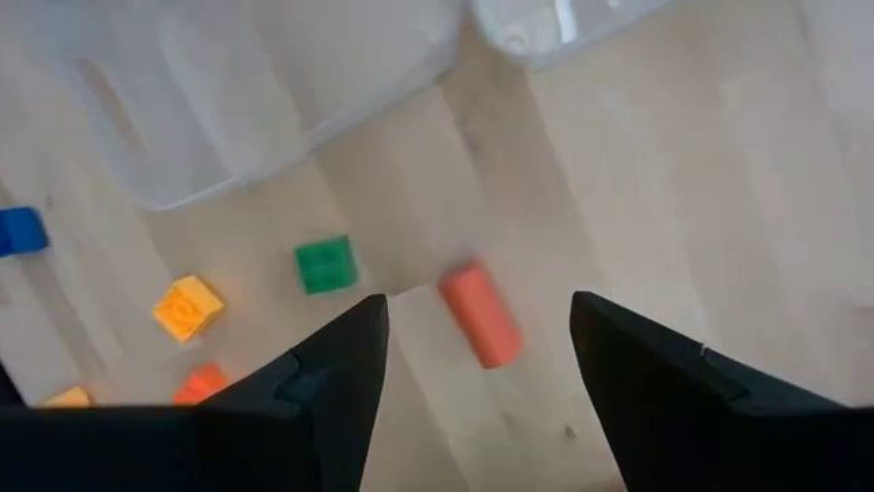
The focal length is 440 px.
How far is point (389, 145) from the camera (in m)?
0.281
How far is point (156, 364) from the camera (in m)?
0.340
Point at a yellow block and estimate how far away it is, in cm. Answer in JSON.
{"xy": [189, 306], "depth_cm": 30.2}
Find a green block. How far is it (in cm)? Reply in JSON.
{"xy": [325, 261], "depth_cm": 28.1}
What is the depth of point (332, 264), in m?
0.282
